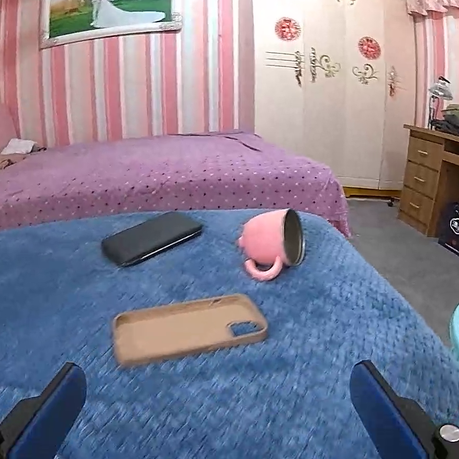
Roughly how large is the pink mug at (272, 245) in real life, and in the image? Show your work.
Physical span ≈ 8.0 cm
Endpoints: (262, 213), (281, 270)
Span in the image = √((281 − 262)² + (270 − 213)²) = 60 px
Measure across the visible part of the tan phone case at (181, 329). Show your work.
Physical span ≈ 15.3 cm
Endpoints: (113, 341), (263, 316)
Span in the image = √((263 − 113)² + (341 − 316)²) = 152 px
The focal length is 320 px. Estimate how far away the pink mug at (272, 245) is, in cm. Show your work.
Distance from the camera = focal length × physical span ÷ span in the image = 320 × 8.0 ÷ 60 = 42.7 cm
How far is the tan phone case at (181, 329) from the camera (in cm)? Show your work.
Distance from the camera = focal length × physical span ÷ span in the image = 320 × 15.3 ÷ 152 = 32.2 cm
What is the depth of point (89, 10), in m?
2.045
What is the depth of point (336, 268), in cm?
41.3
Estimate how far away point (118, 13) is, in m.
2.116
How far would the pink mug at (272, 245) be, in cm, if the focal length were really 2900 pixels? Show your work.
Distance from the camera = focal length × physical span ÷ span in the image = 2900 × 8.0 ÷ 60 = 386.7 cm
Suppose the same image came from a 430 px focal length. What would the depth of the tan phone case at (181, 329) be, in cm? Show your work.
Distance from the camera = focal length × physical span ÷ span in the image = 430 × 15.3 ÷ 152 = 43.3 cm
